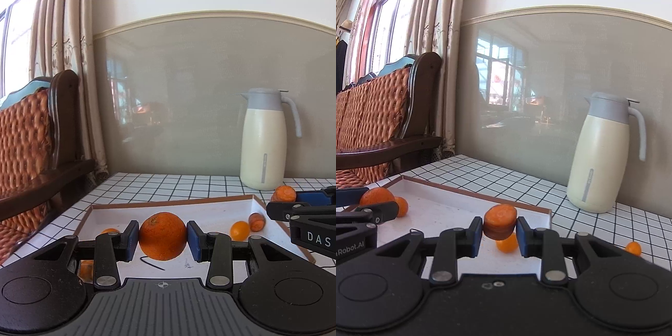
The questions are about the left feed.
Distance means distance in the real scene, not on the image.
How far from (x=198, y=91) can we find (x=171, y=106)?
10.4 cm

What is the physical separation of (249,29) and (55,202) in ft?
2.824

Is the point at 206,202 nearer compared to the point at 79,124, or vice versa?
the point at 206,202

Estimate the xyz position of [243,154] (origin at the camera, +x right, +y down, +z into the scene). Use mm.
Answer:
(209, -38, 514)

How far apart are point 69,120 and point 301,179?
2.671 feet

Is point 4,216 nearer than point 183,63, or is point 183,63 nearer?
point 4,216

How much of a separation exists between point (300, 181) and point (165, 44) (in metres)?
0.637

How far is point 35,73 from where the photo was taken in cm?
61.3

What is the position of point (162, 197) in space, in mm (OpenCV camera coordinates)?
(-15, 75, 491)

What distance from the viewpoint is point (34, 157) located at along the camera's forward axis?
1.782ft

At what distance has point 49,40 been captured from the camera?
0.555 m

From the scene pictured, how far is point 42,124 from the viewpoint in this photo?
53.9 cm

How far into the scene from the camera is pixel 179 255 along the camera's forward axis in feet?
0.916

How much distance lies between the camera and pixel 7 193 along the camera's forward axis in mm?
357

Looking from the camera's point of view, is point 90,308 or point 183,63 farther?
point 183,63

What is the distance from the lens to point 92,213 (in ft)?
1.150

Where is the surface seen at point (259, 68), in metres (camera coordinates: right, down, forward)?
(0.294, -0.326, 0.517)

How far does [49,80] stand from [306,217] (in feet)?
2.688

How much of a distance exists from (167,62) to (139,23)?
200 mm

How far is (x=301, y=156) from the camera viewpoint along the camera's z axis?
0.554 m

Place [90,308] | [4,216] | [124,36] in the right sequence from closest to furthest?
[90,308]
[4,216]
[124,36]

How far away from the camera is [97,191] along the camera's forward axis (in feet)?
1.769

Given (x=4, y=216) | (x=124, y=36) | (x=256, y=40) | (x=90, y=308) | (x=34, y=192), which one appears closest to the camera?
(x=90, y=308)
